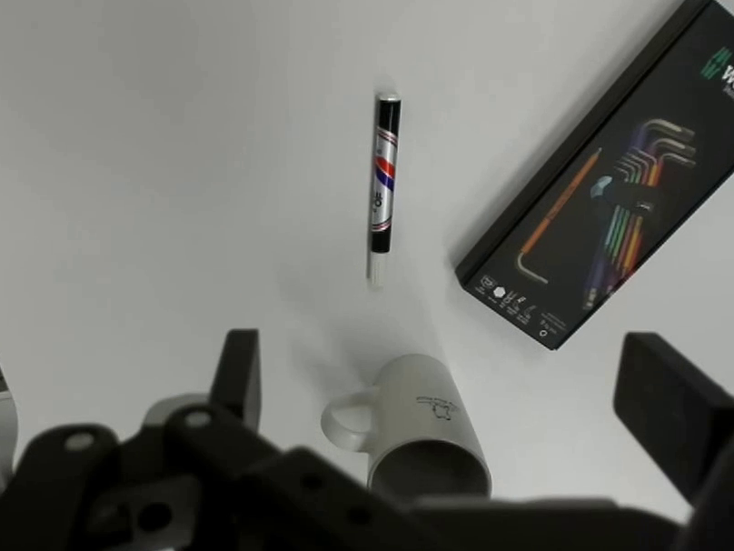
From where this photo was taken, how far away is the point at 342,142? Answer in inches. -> 19.3
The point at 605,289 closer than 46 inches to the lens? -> Yes.
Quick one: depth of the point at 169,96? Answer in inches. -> 18.8
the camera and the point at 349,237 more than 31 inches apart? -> No.
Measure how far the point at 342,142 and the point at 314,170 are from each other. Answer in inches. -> 1.2
